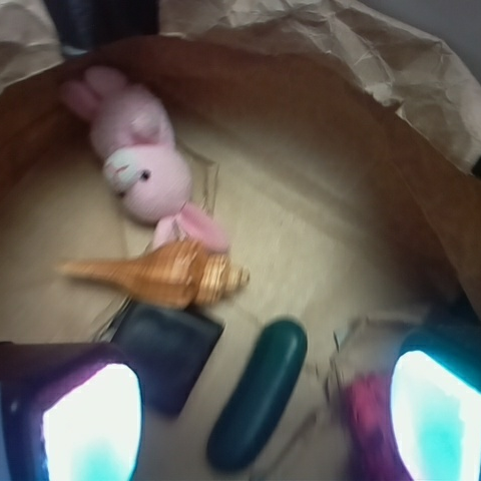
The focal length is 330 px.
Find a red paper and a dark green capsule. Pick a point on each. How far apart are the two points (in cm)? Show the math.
Red paper: at (363, 418), depth ≈ 14.0 cm
Dark green capsule: at (257, 392), depth ≈ 15.1 cm
Difference in the image plane ≈ 4.7 cm
Depth difference = 15.1 - 14.0 = 1.1 cm
Straight-line distance = sqrt(difference in the image plane^2 + depth difference^2) = sqrt(4.7^2 + 1.1^2) = 4.8 cm
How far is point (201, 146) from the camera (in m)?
0.198
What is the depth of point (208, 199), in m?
0.192
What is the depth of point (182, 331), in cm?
15.1
